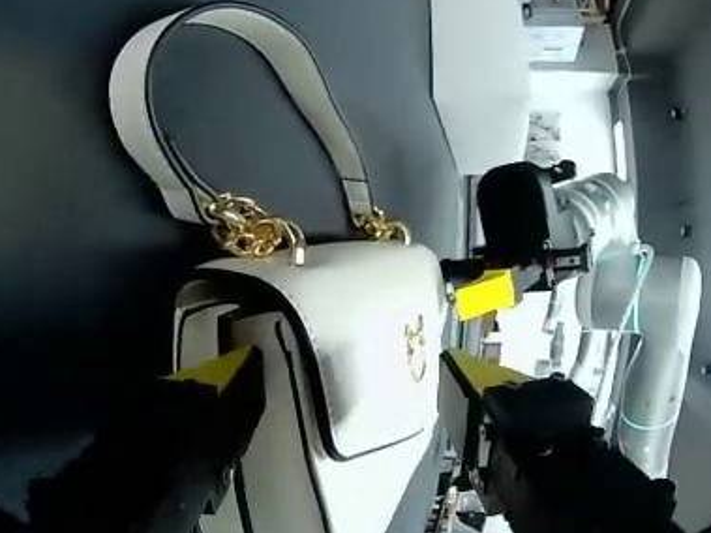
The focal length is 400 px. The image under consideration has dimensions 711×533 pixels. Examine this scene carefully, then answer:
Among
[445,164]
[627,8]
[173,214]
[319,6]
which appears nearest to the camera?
[173,214]

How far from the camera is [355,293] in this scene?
5.46 inches

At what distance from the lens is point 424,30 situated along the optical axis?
48.8 centimetres

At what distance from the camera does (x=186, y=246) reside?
122 millimetres

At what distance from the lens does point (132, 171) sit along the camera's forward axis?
3.80 inches

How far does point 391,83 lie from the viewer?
1.097ft

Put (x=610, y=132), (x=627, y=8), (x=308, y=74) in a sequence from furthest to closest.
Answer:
(x=610, y=132) → (x=627, y=8) → (x=308, y=74)

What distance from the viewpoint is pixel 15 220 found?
65mm

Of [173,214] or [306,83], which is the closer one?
[173,214]

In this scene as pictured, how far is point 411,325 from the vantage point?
0.584 feet

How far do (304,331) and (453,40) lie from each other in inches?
22.59

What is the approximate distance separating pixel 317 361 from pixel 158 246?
0.191ft

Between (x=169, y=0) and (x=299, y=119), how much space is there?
3.76 inches

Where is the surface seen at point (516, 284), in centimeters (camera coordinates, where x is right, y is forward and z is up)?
(11.1, 25.8, -1.4)

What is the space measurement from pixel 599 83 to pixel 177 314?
6384 millimetres

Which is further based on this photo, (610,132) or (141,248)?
(610,132)

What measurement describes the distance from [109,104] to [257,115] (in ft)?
0.24

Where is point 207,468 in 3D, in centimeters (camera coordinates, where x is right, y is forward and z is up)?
(-2.8, 6.7, -4.0)

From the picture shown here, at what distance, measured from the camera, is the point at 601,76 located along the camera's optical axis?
14.520ft

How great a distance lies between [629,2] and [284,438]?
19.101 ft

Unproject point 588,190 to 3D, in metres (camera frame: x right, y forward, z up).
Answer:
(0.258, 0.380, 0.076)

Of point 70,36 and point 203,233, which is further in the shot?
point 203,233

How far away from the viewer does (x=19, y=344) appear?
67 millimetres
